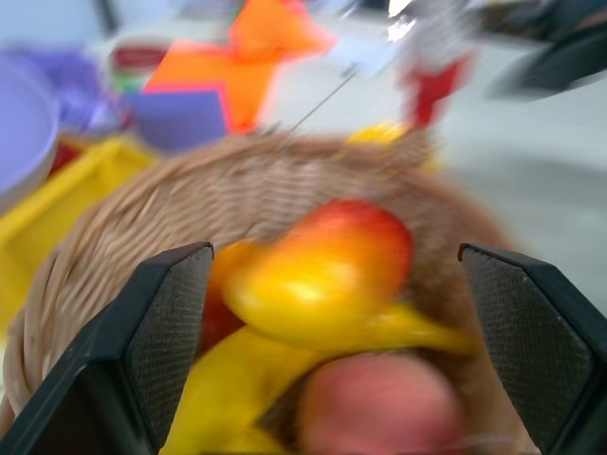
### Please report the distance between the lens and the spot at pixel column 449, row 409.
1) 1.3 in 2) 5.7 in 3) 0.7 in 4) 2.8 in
2)

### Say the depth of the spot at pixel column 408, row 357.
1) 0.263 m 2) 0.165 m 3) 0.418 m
2)

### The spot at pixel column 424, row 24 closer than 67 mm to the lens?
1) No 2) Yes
1)

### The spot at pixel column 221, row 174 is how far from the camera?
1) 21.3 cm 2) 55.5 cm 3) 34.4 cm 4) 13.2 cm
1)

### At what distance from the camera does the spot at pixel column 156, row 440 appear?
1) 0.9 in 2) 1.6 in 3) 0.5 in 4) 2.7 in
4)

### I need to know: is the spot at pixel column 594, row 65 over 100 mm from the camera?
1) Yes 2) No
1)

